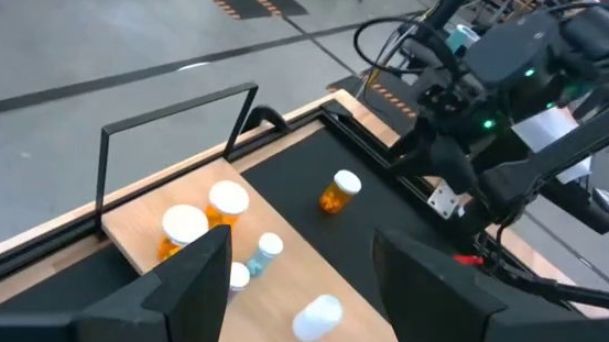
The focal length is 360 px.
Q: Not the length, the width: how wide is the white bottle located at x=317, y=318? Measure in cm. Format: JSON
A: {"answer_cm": 3.3}
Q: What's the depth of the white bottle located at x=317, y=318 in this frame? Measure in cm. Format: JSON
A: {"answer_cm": 35.9}
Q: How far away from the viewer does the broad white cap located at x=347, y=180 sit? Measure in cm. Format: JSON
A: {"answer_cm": 56.9}
